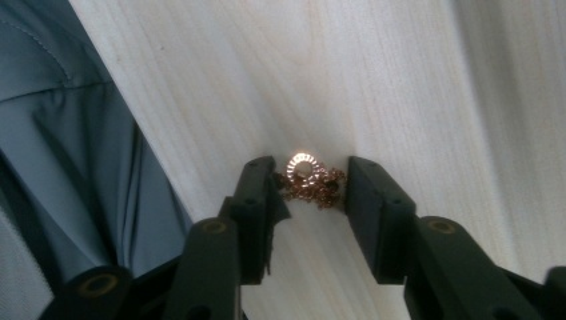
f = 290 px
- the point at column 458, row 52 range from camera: 4in
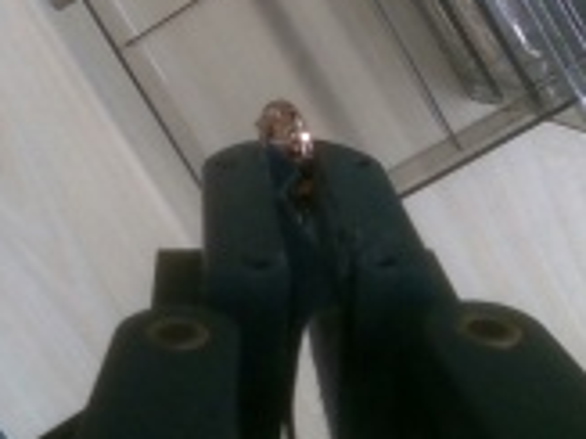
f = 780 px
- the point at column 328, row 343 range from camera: 3in
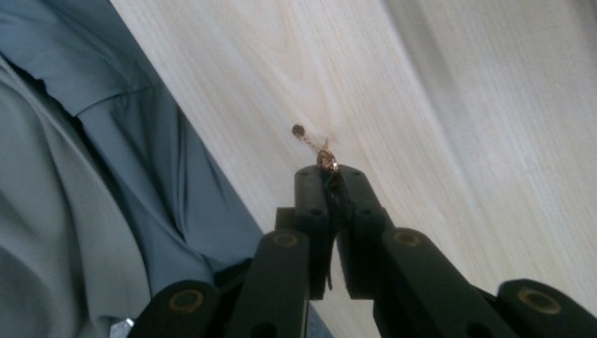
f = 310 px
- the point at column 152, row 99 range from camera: 9in
